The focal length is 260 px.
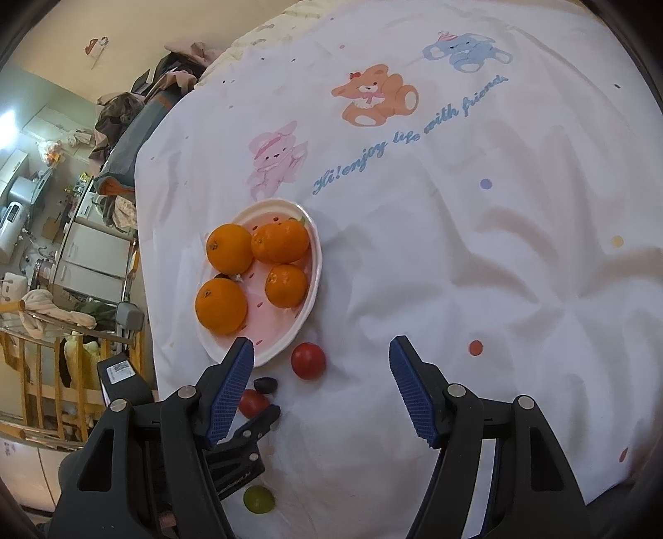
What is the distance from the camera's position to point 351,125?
0.895 ft

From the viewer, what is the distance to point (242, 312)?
0.894ft

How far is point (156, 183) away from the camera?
0.449m

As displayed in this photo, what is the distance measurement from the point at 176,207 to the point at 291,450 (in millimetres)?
462

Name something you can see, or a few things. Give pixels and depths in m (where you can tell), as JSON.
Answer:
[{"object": "red tomato", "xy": [252, 403], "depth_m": 0.223}, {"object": "cloth-covered table", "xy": [455, 249], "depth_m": 0.178}, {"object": "white plate", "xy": [315, 265], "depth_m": 0.229}, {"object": "green grape", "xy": [259, 498]}, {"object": "dark grape", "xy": [264, 385], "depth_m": 0.230}]

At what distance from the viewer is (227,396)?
0.083 metres

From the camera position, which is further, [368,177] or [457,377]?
[368,177]

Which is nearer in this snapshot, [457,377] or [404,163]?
[457,377]

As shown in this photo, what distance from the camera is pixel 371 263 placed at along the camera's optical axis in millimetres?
214

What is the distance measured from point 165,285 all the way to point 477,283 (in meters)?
0.423

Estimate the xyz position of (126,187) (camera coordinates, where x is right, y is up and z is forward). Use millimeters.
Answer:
(-457, 208, 445)

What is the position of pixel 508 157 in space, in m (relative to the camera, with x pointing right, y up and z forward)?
(0.162, 0.102, 0.159)

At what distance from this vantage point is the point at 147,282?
434 millimetres

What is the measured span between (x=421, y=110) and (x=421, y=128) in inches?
1.21

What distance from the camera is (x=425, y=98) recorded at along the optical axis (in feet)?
0.734

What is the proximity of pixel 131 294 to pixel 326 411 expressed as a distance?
246.4 centimetres

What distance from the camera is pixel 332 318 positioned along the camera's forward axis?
0.733 feet

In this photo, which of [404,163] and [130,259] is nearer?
[404,163]
